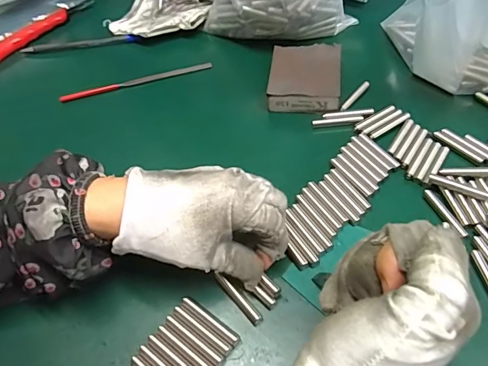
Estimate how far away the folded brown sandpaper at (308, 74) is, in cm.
41.7
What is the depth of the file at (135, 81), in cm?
44.4
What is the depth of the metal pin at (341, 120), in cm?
39.7
